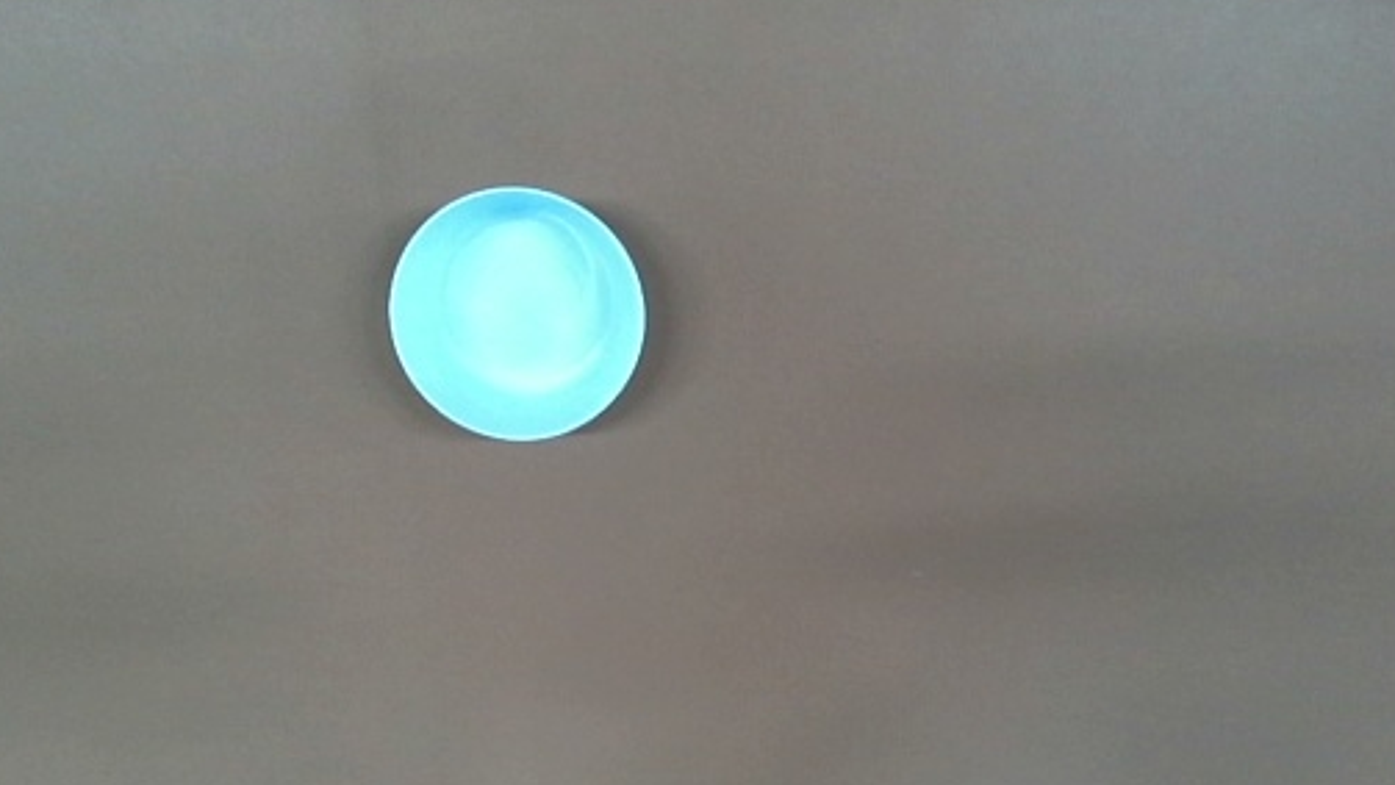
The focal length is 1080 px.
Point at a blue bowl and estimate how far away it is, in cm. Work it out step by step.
Pixel: (514, 303)
Opposite edges: (389, 314), (644, 314)
Size in pixels = 644 - 389 = 255 px
Physical size: about 12.1 cm
Distance = focal length * physical size / size in pixels = 1080 * 12.1 / 255 = 51.2 cm
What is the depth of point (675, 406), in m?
0.57
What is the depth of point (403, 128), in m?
0.52
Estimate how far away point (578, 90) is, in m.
0.52
